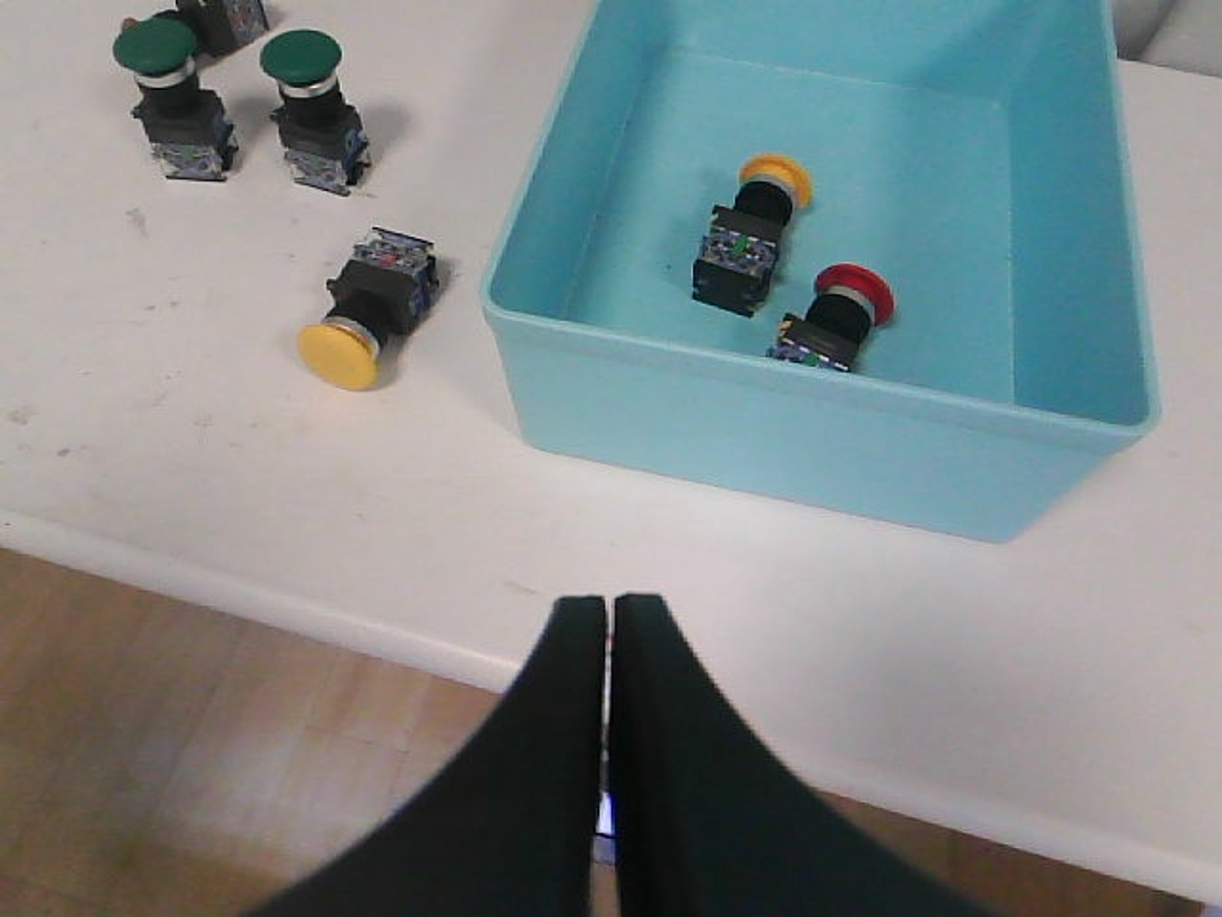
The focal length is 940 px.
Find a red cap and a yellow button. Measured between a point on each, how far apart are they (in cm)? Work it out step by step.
Red cap: at (860, 277), depth: about 43.6 cm
Yellow button: at (333, 352), depth: about 42.0 cm
Difference in the image plane: about 24.2 cm
Depth difference = 43.6 - 42.0 = 1.6 cm
Straight-line distance = sqrt(difference in the image plane^2 + depth difference^2) = sqrt(24.2^2 + 1.6^2) = 24.3 cm
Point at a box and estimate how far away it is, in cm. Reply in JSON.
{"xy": [951, 125], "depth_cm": 54.7}
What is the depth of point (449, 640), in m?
0.375
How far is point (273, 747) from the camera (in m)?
1.078
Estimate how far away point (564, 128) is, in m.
0.410
